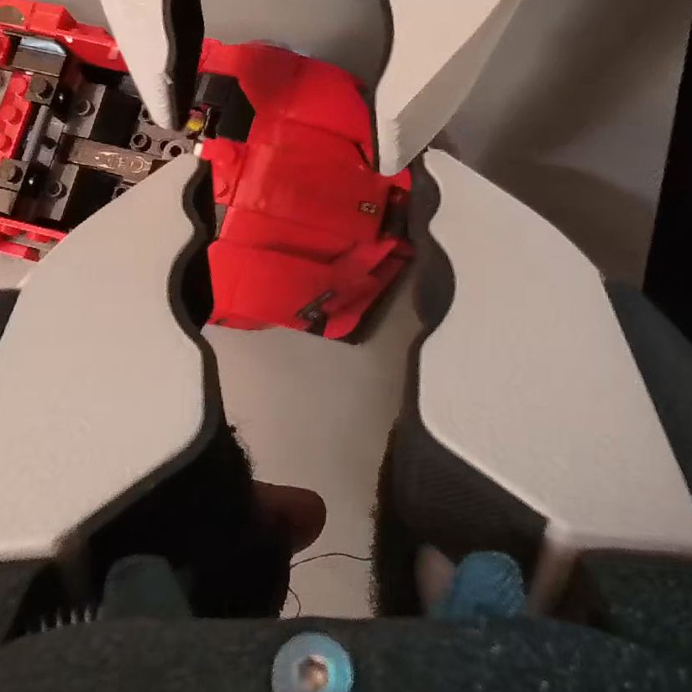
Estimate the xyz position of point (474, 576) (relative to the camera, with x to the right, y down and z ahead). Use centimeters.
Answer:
(1.1, 1.9, 6.5)

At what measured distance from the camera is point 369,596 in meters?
0.177

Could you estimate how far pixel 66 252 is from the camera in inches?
3.83

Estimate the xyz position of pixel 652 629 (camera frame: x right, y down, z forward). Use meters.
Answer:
(0.025, 0.022, 0.063)

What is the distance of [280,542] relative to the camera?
178 millimetres

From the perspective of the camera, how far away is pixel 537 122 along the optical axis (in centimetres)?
17.8

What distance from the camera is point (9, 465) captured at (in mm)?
72

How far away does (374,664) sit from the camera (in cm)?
5.7

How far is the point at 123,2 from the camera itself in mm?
114

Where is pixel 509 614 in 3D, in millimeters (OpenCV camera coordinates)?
(13, 21, 64)

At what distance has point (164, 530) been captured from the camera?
0.244ft

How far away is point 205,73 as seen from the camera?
0.515 feet
